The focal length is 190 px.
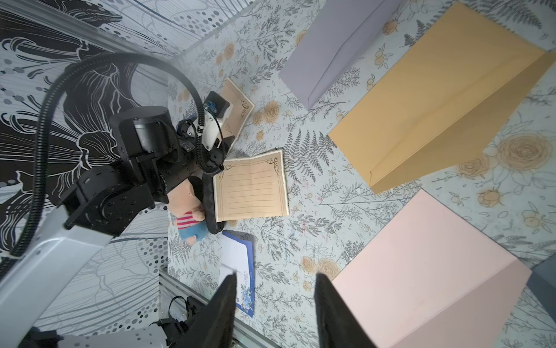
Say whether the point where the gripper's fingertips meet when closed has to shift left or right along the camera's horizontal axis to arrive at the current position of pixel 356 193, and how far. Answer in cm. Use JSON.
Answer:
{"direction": "right", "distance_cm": 13.3}

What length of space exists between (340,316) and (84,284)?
832 mm

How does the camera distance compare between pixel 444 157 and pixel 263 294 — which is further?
pixel 263 294

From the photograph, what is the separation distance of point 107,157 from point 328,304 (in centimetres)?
78.5

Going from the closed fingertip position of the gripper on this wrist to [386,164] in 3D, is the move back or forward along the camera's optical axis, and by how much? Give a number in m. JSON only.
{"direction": "forward", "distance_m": 0.197}

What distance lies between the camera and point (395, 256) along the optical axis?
286 millimetres

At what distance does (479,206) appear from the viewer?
0.23 meters

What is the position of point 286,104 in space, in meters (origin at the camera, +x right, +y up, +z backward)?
(0.024, 0.133, -0.402)

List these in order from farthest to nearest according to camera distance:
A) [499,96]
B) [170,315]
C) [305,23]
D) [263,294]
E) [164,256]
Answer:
[164,256] > [170,315] > [263,294] > [305,23] > [499,96]

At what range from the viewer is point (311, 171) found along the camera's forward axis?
1.208 feet

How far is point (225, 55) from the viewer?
51.7 cm

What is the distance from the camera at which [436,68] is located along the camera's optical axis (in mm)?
257

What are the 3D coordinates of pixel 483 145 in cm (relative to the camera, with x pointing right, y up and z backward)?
(22.2, 2.8, -20.7)

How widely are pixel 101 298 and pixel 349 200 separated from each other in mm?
806

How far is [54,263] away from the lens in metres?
0.23

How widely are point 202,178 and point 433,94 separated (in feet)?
1.64

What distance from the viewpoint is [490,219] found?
22.9cm

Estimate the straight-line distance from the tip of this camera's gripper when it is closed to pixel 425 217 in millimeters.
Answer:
266

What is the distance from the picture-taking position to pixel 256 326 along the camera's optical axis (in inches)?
17.86

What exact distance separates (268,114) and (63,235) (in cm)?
36.2

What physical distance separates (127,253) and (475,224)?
35.08 inches

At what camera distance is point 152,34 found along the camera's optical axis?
0.60 meters

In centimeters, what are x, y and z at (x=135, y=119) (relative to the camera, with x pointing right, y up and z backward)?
(-17.8, 6.5, -24.7)

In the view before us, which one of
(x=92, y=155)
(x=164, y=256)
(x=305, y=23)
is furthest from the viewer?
(x=164, y=256)

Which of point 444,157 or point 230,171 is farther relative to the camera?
point 230,171

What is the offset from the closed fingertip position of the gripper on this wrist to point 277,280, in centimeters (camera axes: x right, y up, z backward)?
(0.4, -16.1, -32.1)

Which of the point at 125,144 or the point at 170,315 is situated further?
the point at 170,315
